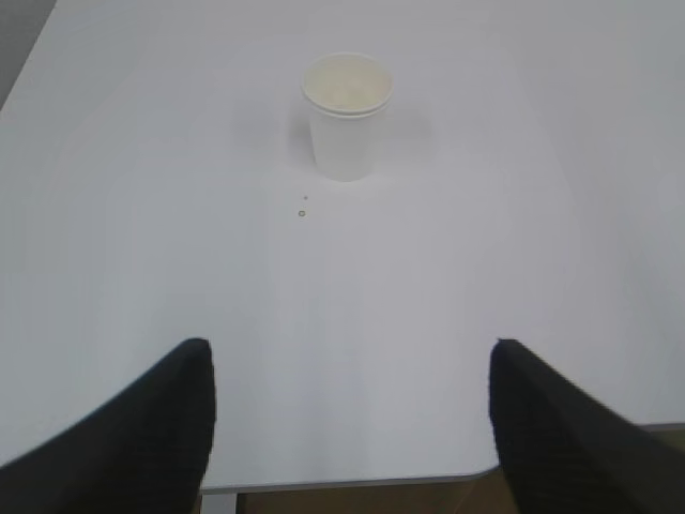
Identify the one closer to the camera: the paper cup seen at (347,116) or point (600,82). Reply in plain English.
It looks like the paper cup seen at (347,116) is nearer.
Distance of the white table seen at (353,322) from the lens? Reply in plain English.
0.403 m from the camera.
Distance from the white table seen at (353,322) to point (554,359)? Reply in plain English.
Approximately 0.150 m.
